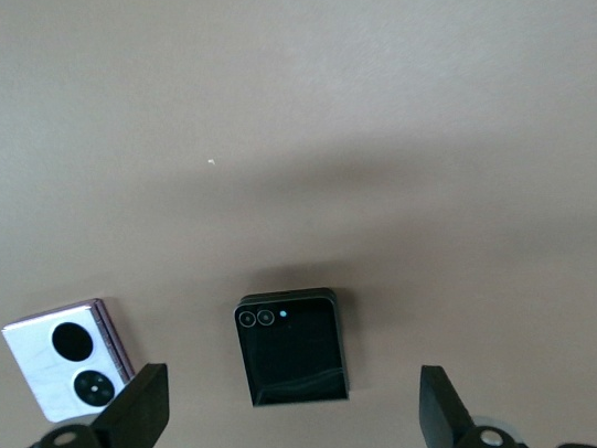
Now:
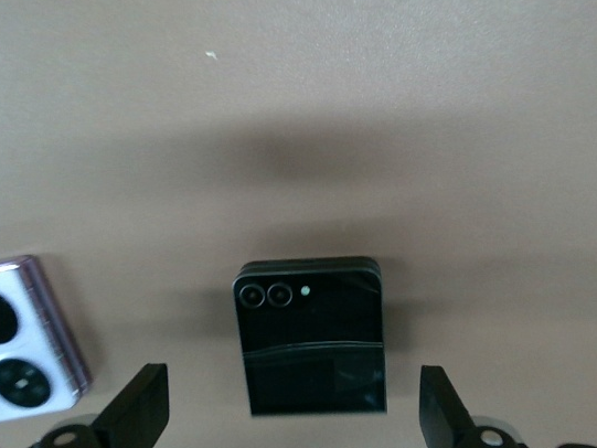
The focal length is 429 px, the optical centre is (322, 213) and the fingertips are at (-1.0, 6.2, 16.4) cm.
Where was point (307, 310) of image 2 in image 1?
[285, 327]
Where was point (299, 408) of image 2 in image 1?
[286, 399]
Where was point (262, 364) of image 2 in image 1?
[257, 368]
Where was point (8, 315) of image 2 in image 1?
[85, 340]
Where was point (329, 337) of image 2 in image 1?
[302, 345]
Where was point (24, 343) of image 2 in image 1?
[96, 360]
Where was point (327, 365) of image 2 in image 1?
[302, 366]
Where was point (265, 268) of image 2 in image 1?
[255, 299]
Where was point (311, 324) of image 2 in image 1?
[289, 337]
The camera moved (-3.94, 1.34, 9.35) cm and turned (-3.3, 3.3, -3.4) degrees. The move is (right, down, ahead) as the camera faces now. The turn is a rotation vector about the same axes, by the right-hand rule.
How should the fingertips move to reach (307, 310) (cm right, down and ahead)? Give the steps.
Match in image 1: (285, 327)
Lens distortion: small
Corrected for the turn = (285, 327) rotated by (3.3, -3.3, 3.4) degrees = (255, 299)
Disparity in x = 255 - 307 = -52 px
Pixels from centre = 255 - 322 = -67 px
Depth = (focal length · move right - pixels from centre · move ahead) / disparity = (429 · (-3.94) - (-67) · 9.35) / (-52) = (-1690.26 - (-626.45)) / (-52) = -1063.81 / (-52) = 20.5 cm
Right of the camera = (x - centre x) · depth / focal length = (307 - 322) · 20.5 / 429 = -0.7 cm
Down from the camera = (y - centre y) · depth / focal length = (310 - 213) · 20.5 / 429 = 4.6 cm
From the fingertips = (right, down, depth) - fingertips = (-0.7, 4.6, 20.5) - (-1.0, 6.2, 16.4) = (0.3, -1.6, 4.1) cm
Would closing now pinch that exact spot? no
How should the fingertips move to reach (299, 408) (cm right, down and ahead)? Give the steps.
Match in image 1: (286, 399)
Lens distortion: small
Corrected for the turn = (286, 399) rotated by (3.3, -3.3, 3.4) degrees = (252, 368)
Disparity in x = 252 - 299 = -47 px
Pixels from centre = 252 - 322 = -70 px
Depth = (focal length · move right - pixels from centre · move ahead) / disparity = (429 · (-3.94) - (-70) · 9.35) / (-47) = (-1690.26 - (-654.5)) / (-47) = -1035.76 / (-47) = 22.0 cm
Right of the camera = (x - centre x) · depth / focal length = (299 - 322) · 22.0 / 429 = -1.2 cm
Down from the camera = (y - centre y) · depth / focal length = (408 - 213) · 22.0 / 429 = 10.0 cm
From the fingertips = (right, down, depth) - fingertips = (-1.2, 10.0, 22.0) - (-1.0, 6.2, 16.4) = (-0.2, 3.8, 5.6) cm
Would closing now pinch that exact spot? no
